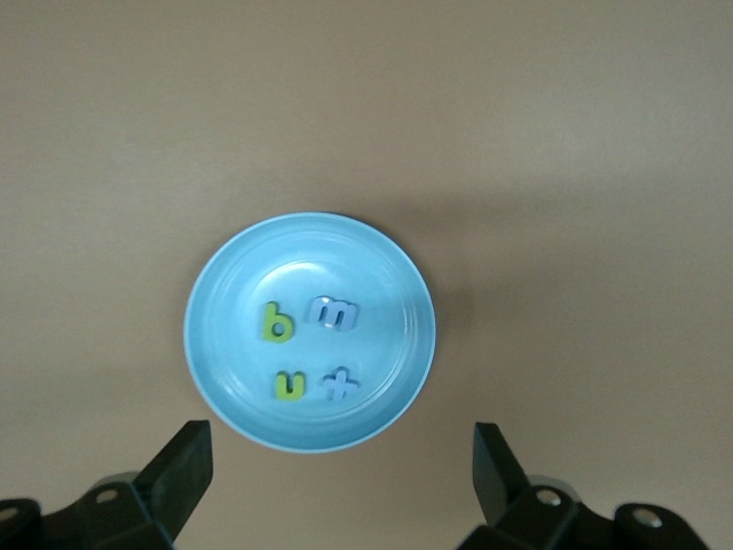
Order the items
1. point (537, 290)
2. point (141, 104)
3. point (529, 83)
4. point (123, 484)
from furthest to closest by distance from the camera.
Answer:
point (537, 290) → point (529, 83) → point (141, 104) → point (123, 484)

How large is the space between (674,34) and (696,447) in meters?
0.383

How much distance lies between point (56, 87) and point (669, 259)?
53.0 centimetres

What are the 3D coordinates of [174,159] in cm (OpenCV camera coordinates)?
(-15.5, -9.5, 35.0)

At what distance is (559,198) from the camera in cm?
38.3

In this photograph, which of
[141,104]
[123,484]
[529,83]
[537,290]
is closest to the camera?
[123,484]

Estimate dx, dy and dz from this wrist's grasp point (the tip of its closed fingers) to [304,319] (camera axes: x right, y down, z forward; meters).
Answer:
(-0.045, -0.029, 0.211)

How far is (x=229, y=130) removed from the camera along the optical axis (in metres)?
0.351

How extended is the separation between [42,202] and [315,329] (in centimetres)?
23.7

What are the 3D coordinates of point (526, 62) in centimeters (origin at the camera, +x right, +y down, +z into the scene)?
(12.8, -17.8, 36.2)

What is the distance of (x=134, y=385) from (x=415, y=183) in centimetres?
29.3

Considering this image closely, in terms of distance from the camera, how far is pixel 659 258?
0.399m

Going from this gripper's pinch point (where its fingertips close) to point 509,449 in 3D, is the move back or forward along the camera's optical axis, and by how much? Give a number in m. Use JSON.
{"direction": "back", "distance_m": 0.034}

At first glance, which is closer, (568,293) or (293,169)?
(293,169)

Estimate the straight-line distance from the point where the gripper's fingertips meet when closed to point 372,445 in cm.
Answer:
25.6

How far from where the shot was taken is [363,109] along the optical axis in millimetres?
357

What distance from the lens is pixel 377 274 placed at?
373 mm

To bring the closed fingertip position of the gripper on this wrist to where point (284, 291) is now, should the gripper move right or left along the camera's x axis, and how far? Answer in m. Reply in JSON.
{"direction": "left", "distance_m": 0.061}

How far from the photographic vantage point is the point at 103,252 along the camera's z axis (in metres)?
0.357

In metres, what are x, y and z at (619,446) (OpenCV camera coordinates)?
(0.242, 0.162, 0.428)

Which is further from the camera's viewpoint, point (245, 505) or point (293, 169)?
point (245, 505)

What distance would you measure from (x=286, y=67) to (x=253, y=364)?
0.243 metres

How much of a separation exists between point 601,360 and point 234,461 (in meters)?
0.349

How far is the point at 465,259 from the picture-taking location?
384 millimetres

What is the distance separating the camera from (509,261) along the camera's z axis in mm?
388

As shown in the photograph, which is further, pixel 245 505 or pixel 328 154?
pixel 245 505

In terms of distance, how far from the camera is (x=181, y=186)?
35.4 centimetres
